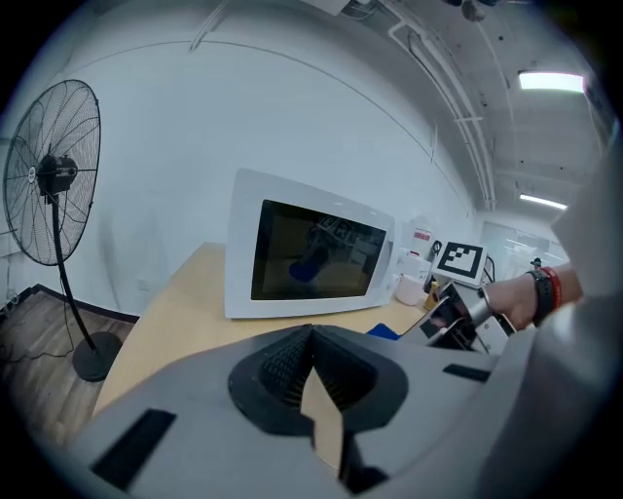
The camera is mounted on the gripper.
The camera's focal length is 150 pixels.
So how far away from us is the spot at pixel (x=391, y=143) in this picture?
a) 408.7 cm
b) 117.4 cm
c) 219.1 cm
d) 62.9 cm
b) 117.4 cm
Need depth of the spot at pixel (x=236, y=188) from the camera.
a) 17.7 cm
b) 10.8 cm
a) 17.7 cm
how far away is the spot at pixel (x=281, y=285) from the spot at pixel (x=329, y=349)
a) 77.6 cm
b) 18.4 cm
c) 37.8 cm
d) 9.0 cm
b) 18.4 cm
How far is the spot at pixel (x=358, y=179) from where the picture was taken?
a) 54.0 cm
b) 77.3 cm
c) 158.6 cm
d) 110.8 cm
d) 110.8 cm
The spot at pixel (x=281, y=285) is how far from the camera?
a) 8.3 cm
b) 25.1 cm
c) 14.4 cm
b) 25.1 cm
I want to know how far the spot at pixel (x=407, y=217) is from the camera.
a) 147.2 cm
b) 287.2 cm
a) 147.2 cm
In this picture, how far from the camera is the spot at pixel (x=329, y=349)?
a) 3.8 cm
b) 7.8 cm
b) 7.8 cm
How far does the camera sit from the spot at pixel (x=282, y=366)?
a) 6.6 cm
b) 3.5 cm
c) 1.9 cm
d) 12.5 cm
a) 6.6 cm
